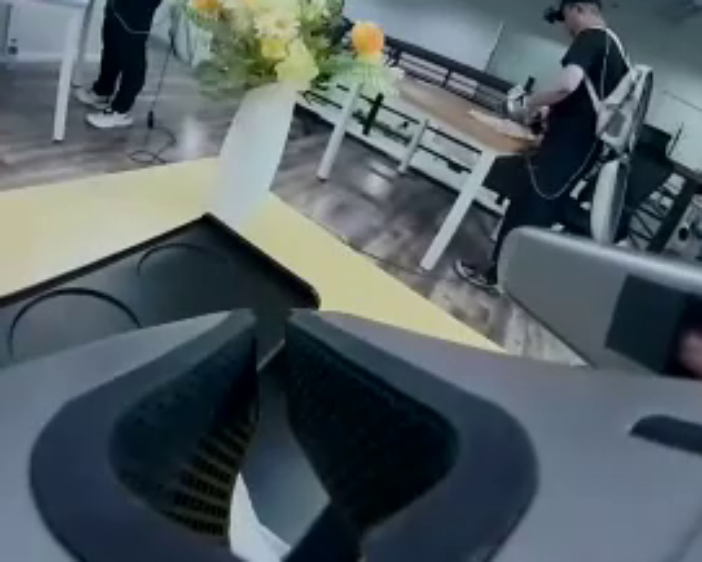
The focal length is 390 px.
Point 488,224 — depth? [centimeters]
approx. 272 cm

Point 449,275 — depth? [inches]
approx. 79 in

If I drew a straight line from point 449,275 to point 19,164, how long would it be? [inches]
approx. 80 in

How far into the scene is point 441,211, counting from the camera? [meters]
approx. 2.64 m

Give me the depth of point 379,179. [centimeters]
approx. 267 cm

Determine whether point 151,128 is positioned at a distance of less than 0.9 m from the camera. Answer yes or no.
no

